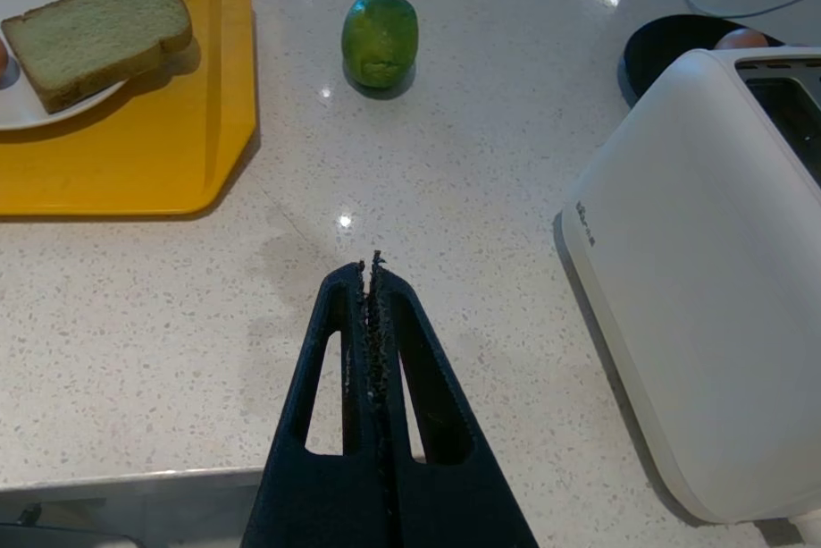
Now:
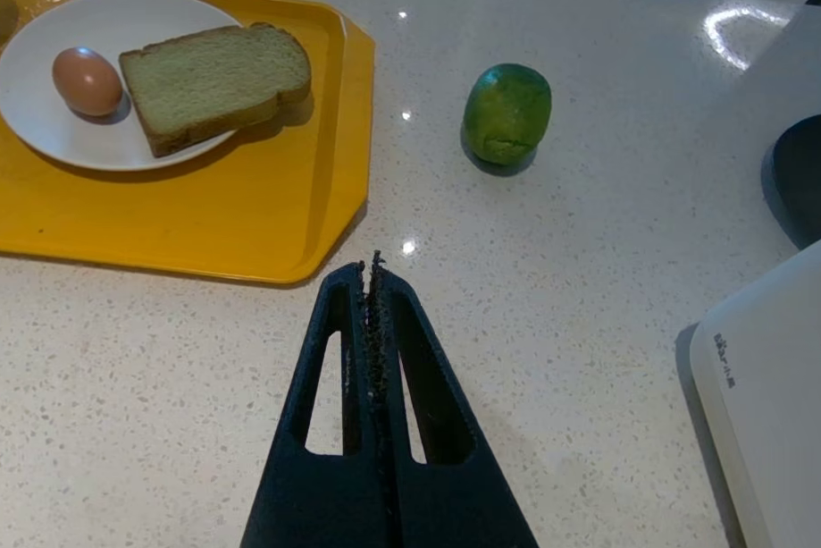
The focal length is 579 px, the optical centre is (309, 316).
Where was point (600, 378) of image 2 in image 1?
[487, 262]
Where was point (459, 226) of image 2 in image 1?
[348, 146]
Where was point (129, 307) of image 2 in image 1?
[41, 254]
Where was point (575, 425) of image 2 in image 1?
[468, 304]
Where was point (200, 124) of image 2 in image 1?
[88, 77]
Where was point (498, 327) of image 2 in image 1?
[392, 229]
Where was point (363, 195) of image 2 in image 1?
[253, 126]
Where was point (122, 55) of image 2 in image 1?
[4, 22]
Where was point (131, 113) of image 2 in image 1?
[20, 75]
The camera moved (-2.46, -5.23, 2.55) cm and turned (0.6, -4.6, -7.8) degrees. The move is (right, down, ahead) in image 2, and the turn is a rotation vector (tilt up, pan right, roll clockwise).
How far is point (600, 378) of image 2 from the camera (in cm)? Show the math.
Match in image 1: (487, 262)
Lens distortion: small
Without the rotation = (487, 262) rotated by (-0.6, 4.6, 7.8) degrees = (545, 295)
Shift in y = 295 - 378 = -83 px
Pixels from centre = 295 - 316 = -21 px
Depth = (focal length · move down - pixels from centre · move ahead) / shift = (579 · (-5.23) - (-21) · 2.55) / (-83) = (-3028.17 - (-53.55)) / (-83) = -2974.62 / (-83) = 35.8 cm
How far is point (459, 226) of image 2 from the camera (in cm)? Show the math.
Match in image 1: (348, 146)
Lens distortion: small
Without the rotation = (348, 146) rotated by (-0.6, 4.6, 7.8) degrees = (417, 161)
Shift in y = 161 - 226 = -65 px
Pixels from centre = 161 - 316 = -155 px
Depth = (focal length · move down - pixels from centre · move ahead) / shift = (579 · (-5.23) - (-155) · 2.55) / (-65) = (-3028.17 - (-395.25)) / (-65) = -2632.92 / (-65) = 40.5 cm
